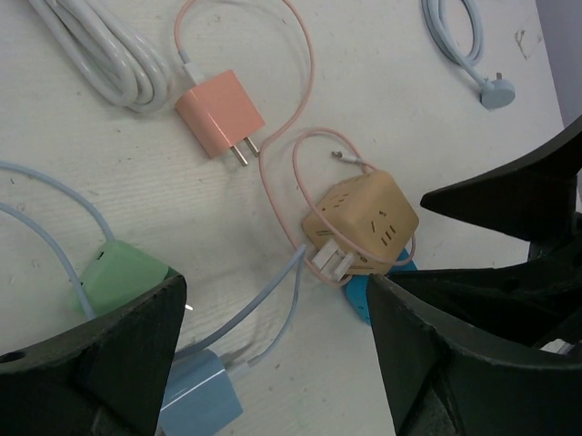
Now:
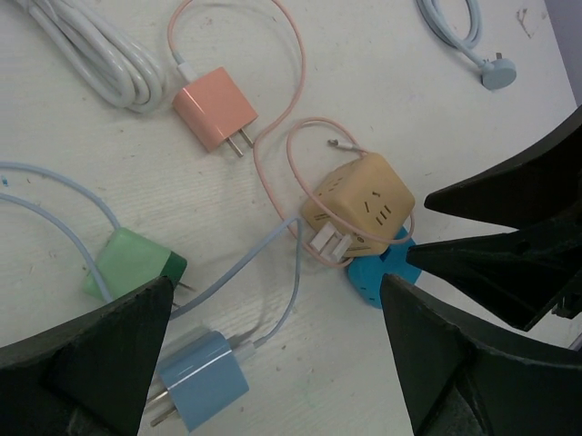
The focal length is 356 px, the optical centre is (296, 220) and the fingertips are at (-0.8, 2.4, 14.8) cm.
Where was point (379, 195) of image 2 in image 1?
[385, 215]
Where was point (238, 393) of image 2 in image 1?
[230, 415]
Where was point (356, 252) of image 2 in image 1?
[356, 271]
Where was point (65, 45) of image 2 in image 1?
[61, 34]
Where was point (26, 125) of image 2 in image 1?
[11, 119]
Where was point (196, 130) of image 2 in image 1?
[200, 135]
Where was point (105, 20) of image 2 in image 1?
[107, 8]
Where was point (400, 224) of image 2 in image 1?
[403, 246]
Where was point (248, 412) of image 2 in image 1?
[239, 434]
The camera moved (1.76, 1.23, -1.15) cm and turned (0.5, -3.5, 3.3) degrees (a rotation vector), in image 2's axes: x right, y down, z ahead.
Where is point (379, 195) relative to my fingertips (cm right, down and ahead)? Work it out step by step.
Same point in image 1: (385, 215)
Lens distortion: small
Without the rotation = (385, 215) rotated by (-0.5, 3.5, -3.3) degrees = (408, 212)
Disparity in x = 408 − 379 = 29 px
Pixels from centre = 408 − 296 = 112 px
Depth = (focal length × move right − pixels from centre × move ahead) ÷ disparity = (356 × 1.76 − 112 × (-1.15)) ÷ 29 = (626.56 − (-128.8)) ÷ 29 = 755.36 ÷ 29 = 26.0 cm
Right of the camera = (x − centre x) × depth ÷ focal length = (379 − 296) × 26.0 ÷ 356 = 6.1 cm
Down from the camera = (y − centre y) × depth ÷ focal length = (195 − 220) × 26.0 ÷ 356 = -1.8 cm
From the fingertips = (right, down, depth) − fingertips = (6.1, -1.8, 26.0) − (-0.8, 2.4, 14.8) = (6.9, -4.2, 11.2) cm
Would the fingertips close on that exact spot? no
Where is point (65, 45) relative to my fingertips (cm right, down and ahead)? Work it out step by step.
Same point in image 1: (61, 34)
Lens distortion: too large to triangulate
Depth by eye ≈ 20.7 cm
Right of the camera ≈ -13.7 cm
Down from the camera ≈ -10.4 cm
From the fingertips = (right, down, depth) − fingertips = (-13.7, -10.4, 20.7) − (-0.8, 2.4, 14.8) = (-12.9, -12.8, 5.9) cm
Would the fingertips close on that exact spot? no
